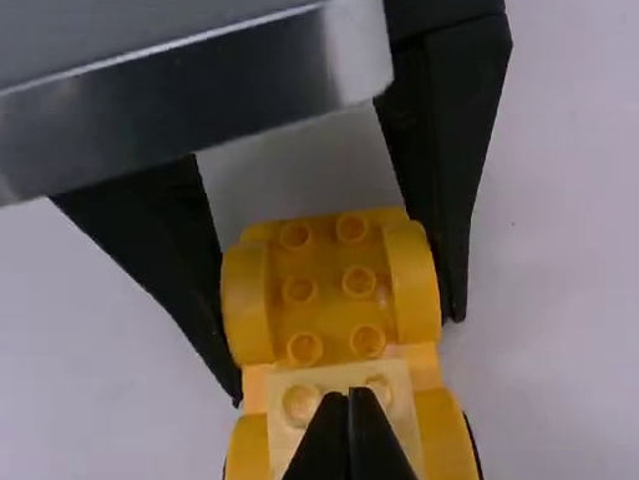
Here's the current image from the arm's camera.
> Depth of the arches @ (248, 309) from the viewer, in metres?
0.116
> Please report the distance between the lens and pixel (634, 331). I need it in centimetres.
13.8
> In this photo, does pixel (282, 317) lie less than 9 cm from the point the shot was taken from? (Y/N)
N
